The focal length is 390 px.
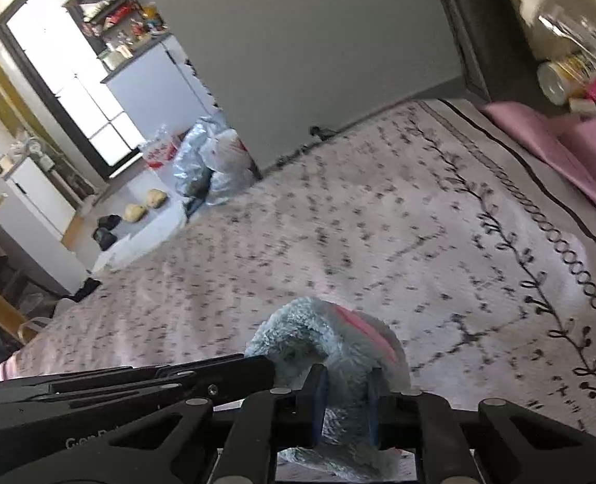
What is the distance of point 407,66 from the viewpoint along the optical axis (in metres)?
1.374

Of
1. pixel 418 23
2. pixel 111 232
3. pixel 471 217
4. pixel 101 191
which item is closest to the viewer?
pixel 471 217

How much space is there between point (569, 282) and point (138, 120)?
279.2 cm

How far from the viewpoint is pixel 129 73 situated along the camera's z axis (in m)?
2.294

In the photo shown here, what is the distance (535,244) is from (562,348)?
0.086 m

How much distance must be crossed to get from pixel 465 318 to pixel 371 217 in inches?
6.04

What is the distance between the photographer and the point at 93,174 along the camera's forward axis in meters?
3.074

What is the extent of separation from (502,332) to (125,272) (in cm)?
55.9

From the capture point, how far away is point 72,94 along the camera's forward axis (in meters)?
2.697

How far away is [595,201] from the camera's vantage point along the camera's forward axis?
254mm

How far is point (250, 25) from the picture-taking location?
122.1cm

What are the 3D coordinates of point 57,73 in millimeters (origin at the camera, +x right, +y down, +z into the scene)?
(-2040, -1439, 2560)

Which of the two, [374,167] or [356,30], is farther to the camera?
[356,30]

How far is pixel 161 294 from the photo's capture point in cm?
49.5

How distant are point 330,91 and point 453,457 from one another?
4.896ft

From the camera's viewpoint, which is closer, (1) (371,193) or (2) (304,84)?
(1) (371,193)

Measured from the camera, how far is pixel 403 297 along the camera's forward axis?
0.292 meters

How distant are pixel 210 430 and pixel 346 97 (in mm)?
1500

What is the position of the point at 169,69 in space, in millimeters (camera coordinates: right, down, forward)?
(-882, -1162, 2335)

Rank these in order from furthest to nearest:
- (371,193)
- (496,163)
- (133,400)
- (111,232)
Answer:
(111,232), (371,193), (496,163), (133,400)

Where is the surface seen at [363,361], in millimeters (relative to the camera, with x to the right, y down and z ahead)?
(23, 42, 129)

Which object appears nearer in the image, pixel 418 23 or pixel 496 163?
pixel 496 163

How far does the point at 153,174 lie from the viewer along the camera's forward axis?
257.7cm
